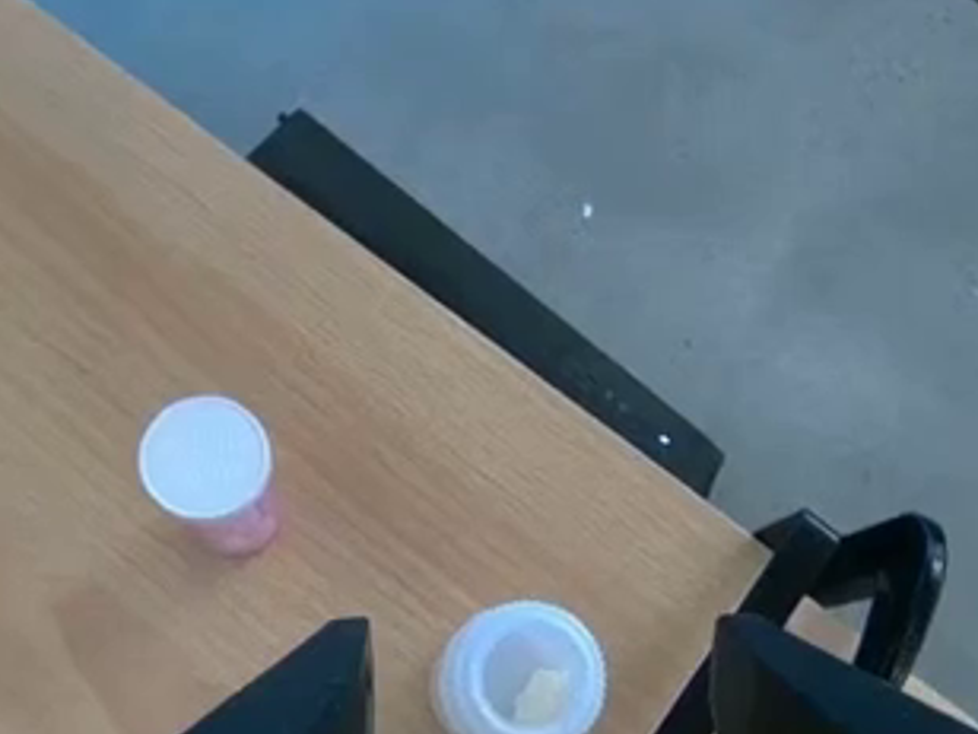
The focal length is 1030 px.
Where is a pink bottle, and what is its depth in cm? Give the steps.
Location: (207, 465)
Edges: (141, 481), (271, 471)
Size in the image = sqrt((271 - 141)**2 + (481 - 471)**2) = 130 px
Actual size ~ 2.6 cm
Distance = focal length * actual size / size in the image = 1030 * 2.6 / 130 = 20.6 cm
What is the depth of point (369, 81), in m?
1.409
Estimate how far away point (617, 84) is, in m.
1.442
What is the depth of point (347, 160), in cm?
87.7
